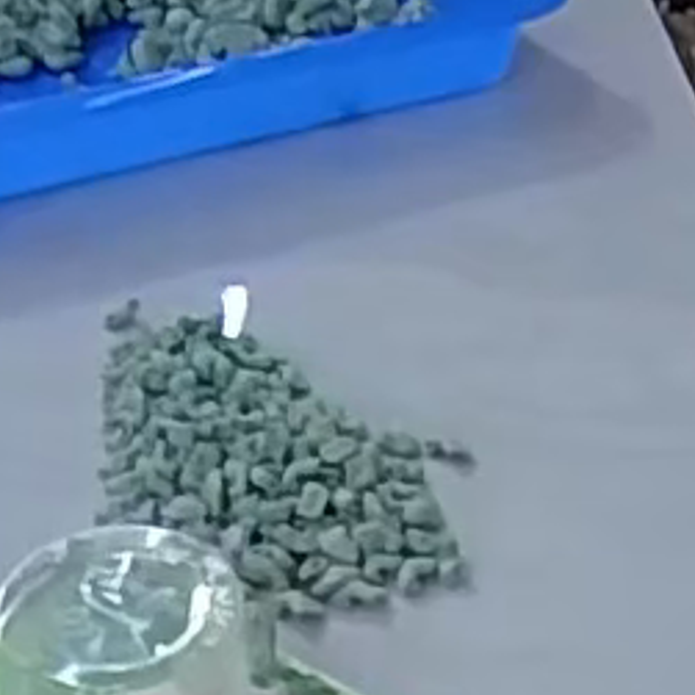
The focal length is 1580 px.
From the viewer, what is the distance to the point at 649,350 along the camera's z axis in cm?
29.3

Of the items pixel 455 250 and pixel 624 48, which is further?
pixel 624 48

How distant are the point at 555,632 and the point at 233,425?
64mm

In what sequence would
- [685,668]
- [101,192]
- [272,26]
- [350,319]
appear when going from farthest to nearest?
[272,26] → [101,192] → [350,319] → [685,668]

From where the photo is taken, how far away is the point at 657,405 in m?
0.280

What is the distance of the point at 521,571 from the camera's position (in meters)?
0.245

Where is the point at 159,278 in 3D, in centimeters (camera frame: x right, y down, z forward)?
(-3.7, -1.4, 31.4)

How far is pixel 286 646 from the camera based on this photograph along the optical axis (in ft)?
0.752

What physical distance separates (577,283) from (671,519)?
6.9 centimetres

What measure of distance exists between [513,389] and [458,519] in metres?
0.038

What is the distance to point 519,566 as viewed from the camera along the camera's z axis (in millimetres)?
246

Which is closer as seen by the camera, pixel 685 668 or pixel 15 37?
pixel 685 668

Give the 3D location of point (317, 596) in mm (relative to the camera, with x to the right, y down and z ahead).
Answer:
(-5, 37, 238)

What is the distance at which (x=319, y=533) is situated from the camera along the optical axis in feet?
0.802

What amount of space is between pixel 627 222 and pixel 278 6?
117 mm

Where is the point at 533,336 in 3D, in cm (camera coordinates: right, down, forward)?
(3.5, -0.2, 29.8)

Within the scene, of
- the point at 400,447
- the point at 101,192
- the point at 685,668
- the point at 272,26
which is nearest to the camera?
the point at 685,668

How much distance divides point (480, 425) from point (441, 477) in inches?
0.66

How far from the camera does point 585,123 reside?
0.376 metres

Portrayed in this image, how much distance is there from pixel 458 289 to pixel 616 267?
0.107 ft

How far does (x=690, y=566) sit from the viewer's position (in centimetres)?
24.7

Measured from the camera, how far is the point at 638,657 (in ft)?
0.751

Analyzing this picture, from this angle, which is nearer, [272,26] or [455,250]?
[455,250]
